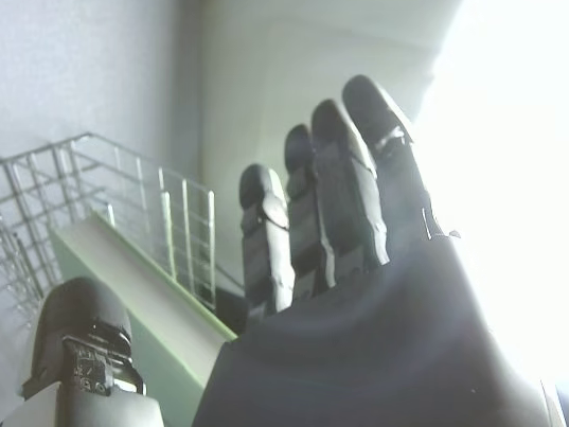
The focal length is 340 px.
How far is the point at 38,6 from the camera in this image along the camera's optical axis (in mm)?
261

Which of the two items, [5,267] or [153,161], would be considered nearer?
[5,267]

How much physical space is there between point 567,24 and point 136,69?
1.361 feet

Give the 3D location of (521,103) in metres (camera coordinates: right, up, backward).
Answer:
(0.251, 0.117, -0.355)

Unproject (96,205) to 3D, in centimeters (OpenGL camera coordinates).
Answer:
(-19.4, 0.8, -36.8)

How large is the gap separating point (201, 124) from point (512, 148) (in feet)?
1.244

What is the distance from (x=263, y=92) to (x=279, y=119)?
0.118 feet

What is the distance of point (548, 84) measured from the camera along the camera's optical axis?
340 mm

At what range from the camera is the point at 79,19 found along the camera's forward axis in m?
0.290

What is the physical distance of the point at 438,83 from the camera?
371mm

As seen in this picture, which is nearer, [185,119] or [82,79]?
[82,79]

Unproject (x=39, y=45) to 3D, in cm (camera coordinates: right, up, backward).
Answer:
(-18.3, 12.6, -27.2)

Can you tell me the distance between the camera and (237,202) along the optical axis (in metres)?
0.523

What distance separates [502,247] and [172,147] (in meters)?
0.447

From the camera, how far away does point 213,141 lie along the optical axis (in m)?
0.480

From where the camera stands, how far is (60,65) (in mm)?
290

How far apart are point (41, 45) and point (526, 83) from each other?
1.434 ft

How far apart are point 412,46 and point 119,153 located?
1.062ft

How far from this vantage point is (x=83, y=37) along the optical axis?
29.8cm

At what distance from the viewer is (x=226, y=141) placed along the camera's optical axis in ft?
1.561
